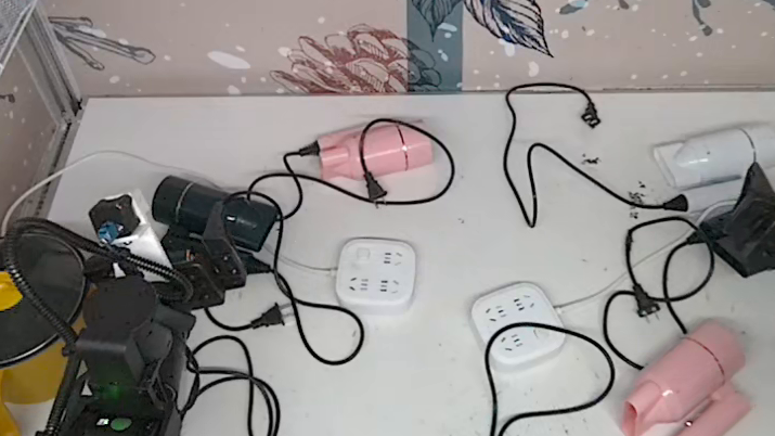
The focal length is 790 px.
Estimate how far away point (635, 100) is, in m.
1.249
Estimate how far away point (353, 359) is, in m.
0.943
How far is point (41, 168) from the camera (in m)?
1.210
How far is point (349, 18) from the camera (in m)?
1.178
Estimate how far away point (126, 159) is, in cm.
115.8
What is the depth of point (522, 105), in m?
1.222
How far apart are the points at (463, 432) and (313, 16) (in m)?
0.629
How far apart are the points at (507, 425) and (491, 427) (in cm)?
2.2
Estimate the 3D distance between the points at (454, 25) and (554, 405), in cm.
57.1
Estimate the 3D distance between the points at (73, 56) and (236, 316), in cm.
51.7
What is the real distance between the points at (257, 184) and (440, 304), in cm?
29.3
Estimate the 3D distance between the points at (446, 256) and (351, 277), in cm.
13.7
